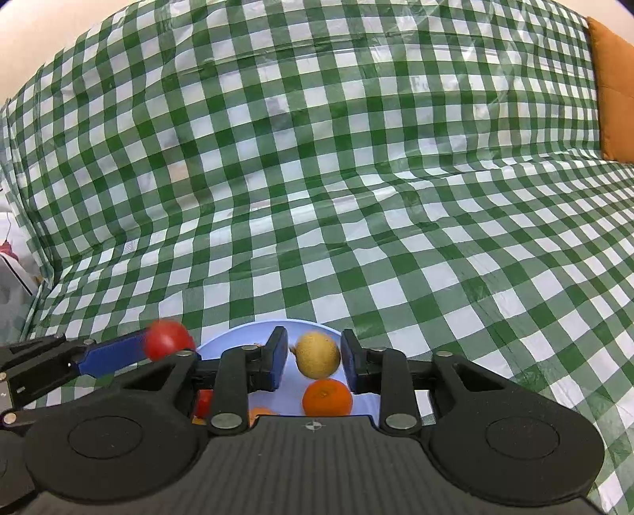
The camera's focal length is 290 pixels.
What's the spatial distance between the red fruit seen at [169, 341] and the orange seen at [327, 398] (millimetres)?
=> 116
please estimate depth for the red fruit seen at [169, 341]
In millimetres, please.
=> 150
How much deeper does the spot at [325, 275] sit in the image than the plate seen at [246, 333] (millimetres)?
=> 61
between the spot at [78, 351] and the spot at [456, 297] which is further from camera
=> spot at [456, 297]
Which of the orange seen at [327, 398] or the yellow fruit seen at [317, 355] is the shorter distance from the camera?
=> yellow fruit
What distance is the spot at [73, 228] from the camera at (millimetres)?
=> 426
Give me the depth of the spot at [226, 341]. In millimetres, please.
=> 262
